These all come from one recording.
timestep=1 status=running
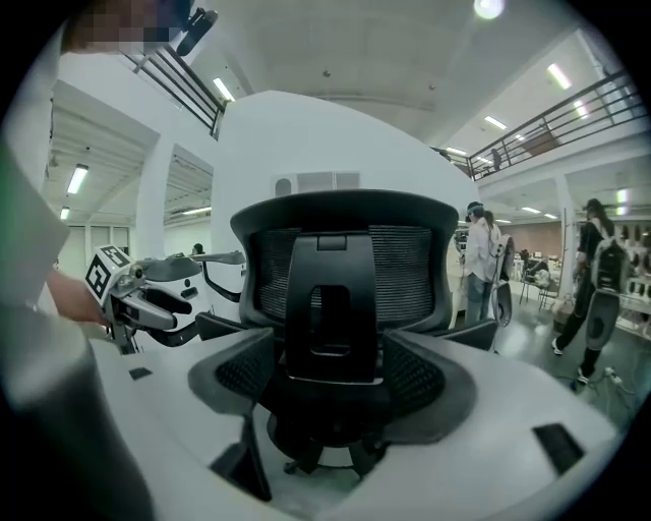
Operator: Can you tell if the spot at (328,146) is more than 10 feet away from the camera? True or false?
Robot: False
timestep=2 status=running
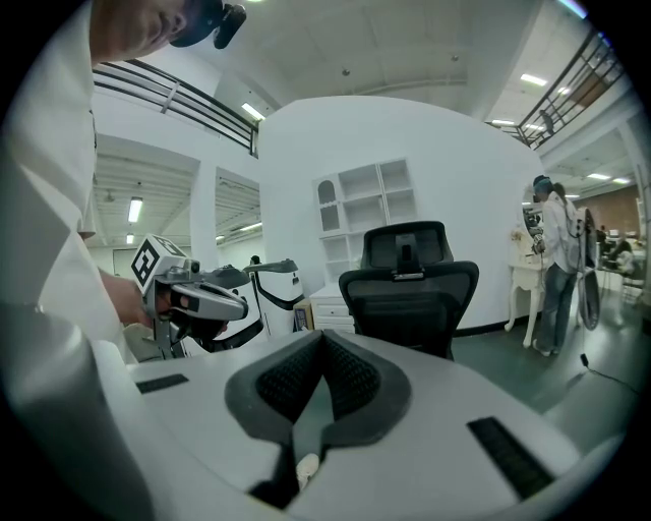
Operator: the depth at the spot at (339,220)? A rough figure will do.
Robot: Looks like 5 feet.
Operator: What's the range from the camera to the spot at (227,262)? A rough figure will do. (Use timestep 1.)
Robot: Roughly 4 feet.
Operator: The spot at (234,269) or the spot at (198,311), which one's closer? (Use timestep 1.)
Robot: It looks like the spot at (198,311) is nearer.
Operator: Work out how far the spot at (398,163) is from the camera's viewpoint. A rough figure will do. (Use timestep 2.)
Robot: 4 feet or so.
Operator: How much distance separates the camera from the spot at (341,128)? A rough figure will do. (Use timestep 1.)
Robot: Approximately 5 feet.
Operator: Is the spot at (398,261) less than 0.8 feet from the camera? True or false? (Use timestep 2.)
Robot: False
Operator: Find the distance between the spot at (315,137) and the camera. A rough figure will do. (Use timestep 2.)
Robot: That's 6 feet.
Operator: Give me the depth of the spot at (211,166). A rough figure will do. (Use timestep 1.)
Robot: Approximately 6 feet.
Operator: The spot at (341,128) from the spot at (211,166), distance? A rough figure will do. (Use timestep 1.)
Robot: That's roughly 6 feet.
